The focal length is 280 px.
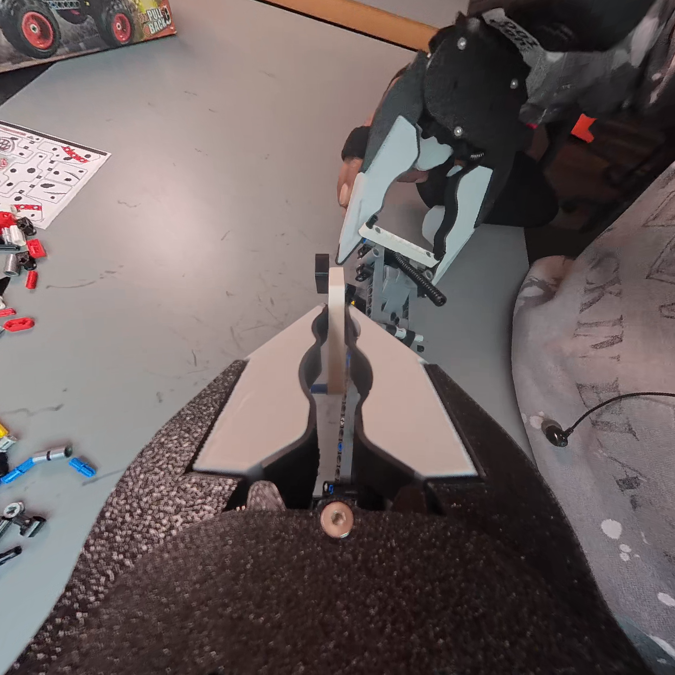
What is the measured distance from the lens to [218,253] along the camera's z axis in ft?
0.85

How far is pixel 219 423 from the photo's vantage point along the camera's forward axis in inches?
2.93

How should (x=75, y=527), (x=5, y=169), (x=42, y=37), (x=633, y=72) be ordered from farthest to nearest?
(x=42, y=37) → (x=5, y=169) → (x=633, y=72) → (x=75, y=527)

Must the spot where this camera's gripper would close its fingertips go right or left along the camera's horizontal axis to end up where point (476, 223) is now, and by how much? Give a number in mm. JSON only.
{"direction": "right", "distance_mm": 108}

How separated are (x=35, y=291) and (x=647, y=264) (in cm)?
44.6

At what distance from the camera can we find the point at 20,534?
0.514 ft

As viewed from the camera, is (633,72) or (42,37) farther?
(42,37)

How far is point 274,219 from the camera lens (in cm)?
28.8

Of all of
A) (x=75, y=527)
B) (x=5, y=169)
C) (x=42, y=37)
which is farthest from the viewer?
(x=42, y=37)

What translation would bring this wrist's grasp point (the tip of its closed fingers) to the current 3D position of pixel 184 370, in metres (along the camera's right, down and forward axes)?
(-0.116, 0.039, 0.061)

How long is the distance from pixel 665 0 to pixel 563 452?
32.0cm

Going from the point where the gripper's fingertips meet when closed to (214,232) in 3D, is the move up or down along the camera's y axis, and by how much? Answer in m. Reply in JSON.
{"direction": "up", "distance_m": 0.086}

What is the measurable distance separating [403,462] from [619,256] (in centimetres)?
26.5

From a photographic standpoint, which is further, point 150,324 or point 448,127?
point 150,324

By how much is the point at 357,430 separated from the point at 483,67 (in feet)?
0.77

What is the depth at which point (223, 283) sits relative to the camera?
249 millimetres

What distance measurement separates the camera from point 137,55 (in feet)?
1.17

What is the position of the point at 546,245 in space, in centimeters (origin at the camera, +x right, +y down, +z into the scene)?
(25.7, -11.2, 34.8)

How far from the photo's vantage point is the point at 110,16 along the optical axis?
330 mm

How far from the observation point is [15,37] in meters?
0.29

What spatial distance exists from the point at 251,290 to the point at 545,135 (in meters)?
0.94

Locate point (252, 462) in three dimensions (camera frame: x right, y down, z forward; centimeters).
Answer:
(-2.0, 2.9, 6.5)

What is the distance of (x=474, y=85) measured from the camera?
0.18 meters

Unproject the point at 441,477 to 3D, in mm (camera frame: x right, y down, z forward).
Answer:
(23, 31, 63)

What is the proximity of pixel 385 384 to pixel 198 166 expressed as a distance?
0.33 m

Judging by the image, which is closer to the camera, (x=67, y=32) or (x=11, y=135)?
(x=11, y=135)

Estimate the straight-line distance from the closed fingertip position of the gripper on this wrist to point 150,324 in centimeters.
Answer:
16.3
